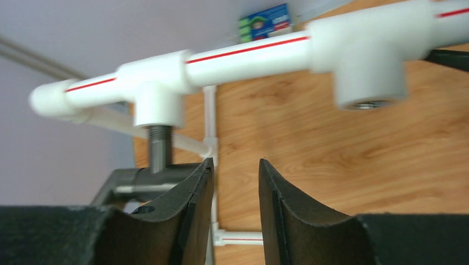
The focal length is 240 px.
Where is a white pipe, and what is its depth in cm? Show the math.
Position in the image: (274, 55)
Edges: (187, 71), (308, 49)
Size in pixels = sqrt((308 - 187)**2 + (71 - 49)**2) = 123 px
Real size ~ 8.4 cm
Depth = focal length * real size / size in pixels = 240 * 8.4 / 123 = 16.4 cm
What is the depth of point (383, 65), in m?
0.13
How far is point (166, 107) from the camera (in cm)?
17.6
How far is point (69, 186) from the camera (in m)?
0.52
